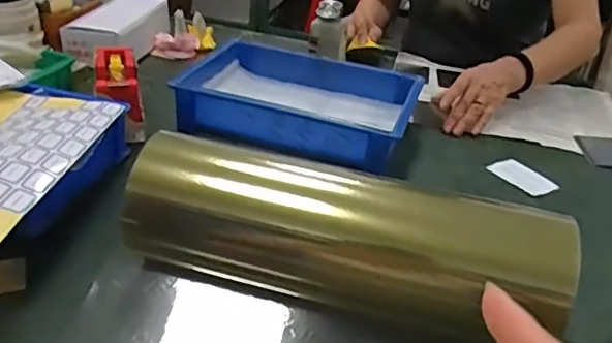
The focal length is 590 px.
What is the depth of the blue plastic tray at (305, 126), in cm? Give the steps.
Edge pixels: (171, 80), (406, 129)
Physical span ≈ 33.5 cm
Span in the image = sqrt((406 - 171)^2 + (129 - 80)^2) = 240 px
Depth = focal length * physical span / span in the image = 590 * 33.5 / 240 = 82.4 cm
